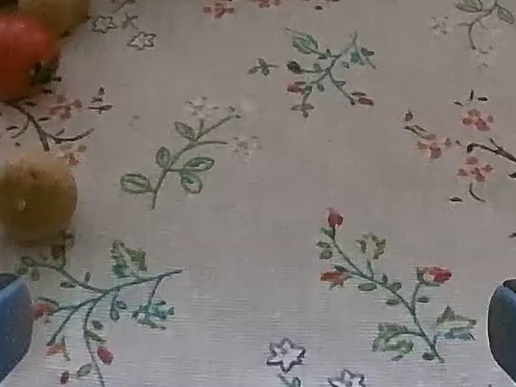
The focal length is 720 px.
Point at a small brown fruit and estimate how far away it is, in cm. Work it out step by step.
Position in the image: (35, 194)
Opposite edges: (34, 151), (34, 242)
Size in the image = 242 − 151 = 91 px
Real size ≈ 2.6 cm
Depth = focal length × real size / size in the image = 720 × 2.6 / 91 = 20.6 cm
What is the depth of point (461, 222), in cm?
20.8
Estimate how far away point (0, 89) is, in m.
0.235
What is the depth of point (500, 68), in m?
0.249
